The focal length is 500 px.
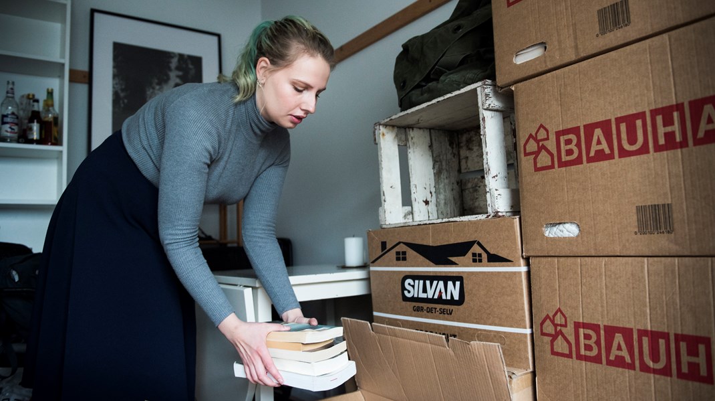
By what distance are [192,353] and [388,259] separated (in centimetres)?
54

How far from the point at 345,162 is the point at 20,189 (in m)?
1.60

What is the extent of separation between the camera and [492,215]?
106 cm

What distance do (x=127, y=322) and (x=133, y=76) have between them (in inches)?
84.2

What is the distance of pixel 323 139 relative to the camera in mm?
2551

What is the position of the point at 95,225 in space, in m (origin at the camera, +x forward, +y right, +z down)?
(1.04, -0.54, 0.05)

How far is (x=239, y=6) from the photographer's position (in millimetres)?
3281

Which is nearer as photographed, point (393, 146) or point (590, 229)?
point (590, 229)

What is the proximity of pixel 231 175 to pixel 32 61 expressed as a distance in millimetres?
1824

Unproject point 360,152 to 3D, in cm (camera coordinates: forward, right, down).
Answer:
(225, 1, -22)

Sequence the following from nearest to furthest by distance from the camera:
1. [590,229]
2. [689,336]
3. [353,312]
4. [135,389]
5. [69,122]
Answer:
[689,336] < [590,229] < [135,389] < [353,312] < [69,122]

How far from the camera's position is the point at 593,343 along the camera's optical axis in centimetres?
86

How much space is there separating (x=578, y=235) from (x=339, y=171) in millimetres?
1607

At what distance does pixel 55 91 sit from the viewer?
2.56 m

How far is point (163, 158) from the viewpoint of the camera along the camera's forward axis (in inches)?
38.0

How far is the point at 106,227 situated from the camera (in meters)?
1.05

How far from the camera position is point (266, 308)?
1263 millimetres

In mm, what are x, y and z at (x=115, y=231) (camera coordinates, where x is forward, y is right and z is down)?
(1055, -510, 65)

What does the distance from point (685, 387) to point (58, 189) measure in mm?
2615

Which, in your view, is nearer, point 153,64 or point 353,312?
point 353,312

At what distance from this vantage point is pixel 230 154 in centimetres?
111

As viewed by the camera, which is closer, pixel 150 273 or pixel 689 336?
pixel 689 336

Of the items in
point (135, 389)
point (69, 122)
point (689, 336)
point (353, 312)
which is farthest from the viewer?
point (69, 122)
